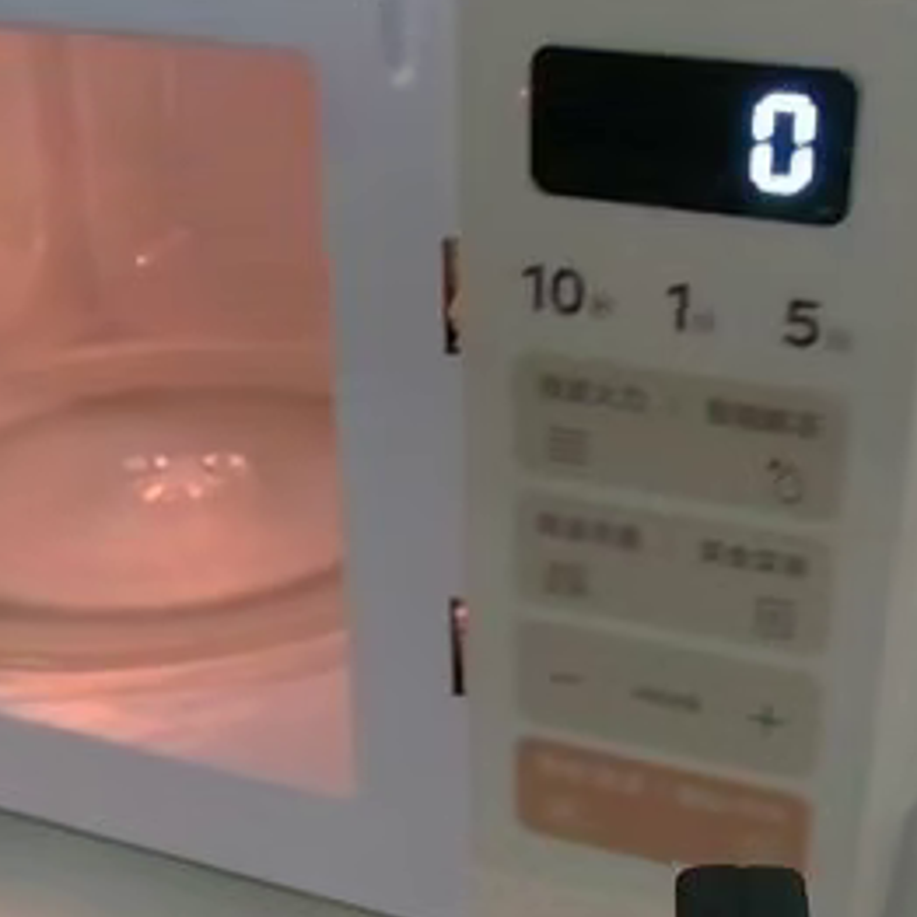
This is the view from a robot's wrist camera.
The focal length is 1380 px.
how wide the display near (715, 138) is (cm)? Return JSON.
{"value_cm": 2.3}
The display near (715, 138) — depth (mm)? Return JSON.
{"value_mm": 215}
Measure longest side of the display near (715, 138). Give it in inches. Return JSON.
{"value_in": 2.0}
